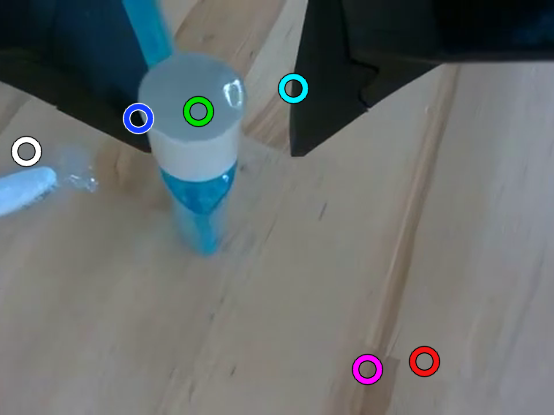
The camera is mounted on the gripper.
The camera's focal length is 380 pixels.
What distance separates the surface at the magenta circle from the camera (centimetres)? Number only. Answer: 16.2
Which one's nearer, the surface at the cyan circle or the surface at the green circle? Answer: surface at the green circle
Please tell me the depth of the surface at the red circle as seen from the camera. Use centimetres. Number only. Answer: 16.5
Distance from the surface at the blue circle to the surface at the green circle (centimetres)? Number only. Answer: 2.0
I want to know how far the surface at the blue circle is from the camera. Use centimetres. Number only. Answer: 8.7
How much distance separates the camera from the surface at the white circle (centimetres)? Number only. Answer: 17.6
